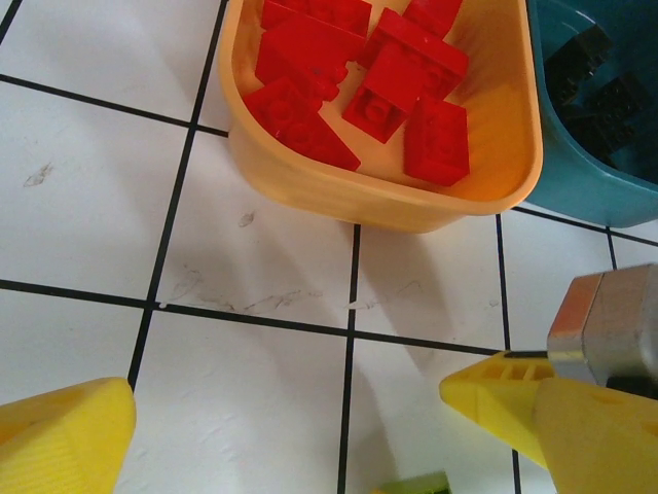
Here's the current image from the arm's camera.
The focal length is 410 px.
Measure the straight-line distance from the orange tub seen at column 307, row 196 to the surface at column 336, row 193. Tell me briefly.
0.018 m
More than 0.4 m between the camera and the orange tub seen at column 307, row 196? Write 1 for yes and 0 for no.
0
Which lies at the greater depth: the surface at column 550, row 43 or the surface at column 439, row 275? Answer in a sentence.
The more distant is the surface at column 550, row 43.
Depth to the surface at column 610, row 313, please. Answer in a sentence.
The surface at column 610, row 313 sits about 0.105 m away.
